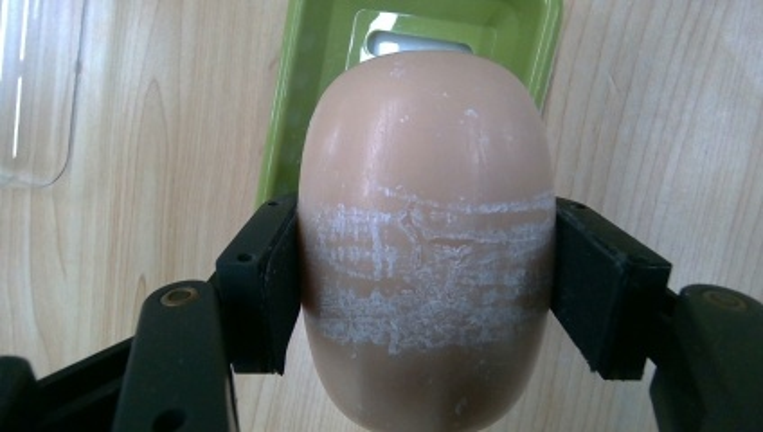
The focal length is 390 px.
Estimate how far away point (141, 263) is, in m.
0.193
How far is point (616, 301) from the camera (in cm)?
6.4
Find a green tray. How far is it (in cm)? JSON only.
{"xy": [337, 29], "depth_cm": 15.0}
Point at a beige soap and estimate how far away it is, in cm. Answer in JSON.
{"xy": [427, 193], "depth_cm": 6.5}
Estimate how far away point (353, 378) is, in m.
0.075
